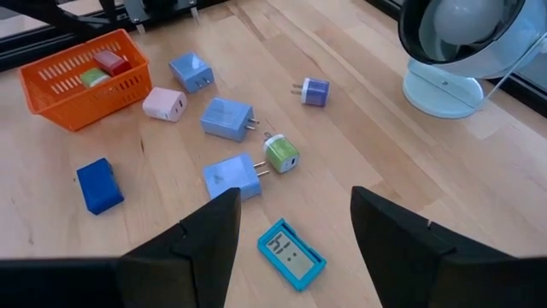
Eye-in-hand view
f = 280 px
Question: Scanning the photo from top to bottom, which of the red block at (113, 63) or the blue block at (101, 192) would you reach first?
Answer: The red block.

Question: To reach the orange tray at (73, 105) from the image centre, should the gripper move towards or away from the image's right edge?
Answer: Away from.

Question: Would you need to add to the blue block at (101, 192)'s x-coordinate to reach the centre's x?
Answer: Yes.

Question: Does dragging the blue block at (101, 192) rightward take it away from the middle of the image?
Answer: No.

